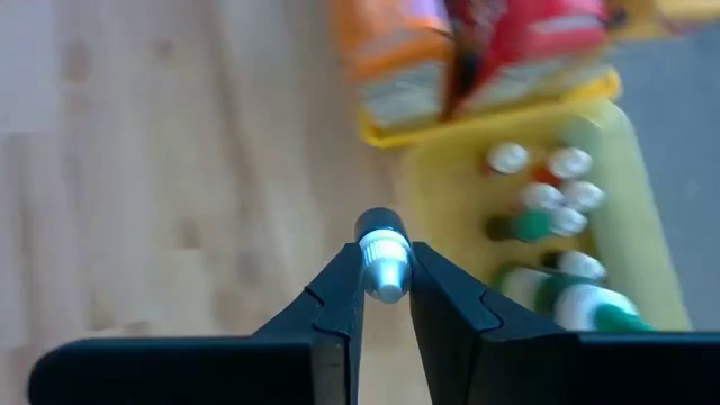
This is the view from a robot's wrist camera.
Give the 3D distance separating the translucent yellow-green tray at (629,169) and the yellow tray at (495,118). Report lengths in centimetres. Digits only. 8.0
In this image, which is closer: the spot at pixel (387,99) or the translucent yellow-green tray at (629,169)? spot at pixel (387,99)
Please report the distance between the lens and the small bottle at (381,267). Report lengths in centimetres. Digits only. 9.5
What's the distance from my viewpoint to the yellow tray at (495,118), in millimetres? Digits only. 208
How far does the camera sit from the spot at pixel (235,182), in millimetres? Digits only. 267
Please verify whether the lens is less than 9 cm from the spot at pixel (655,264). No
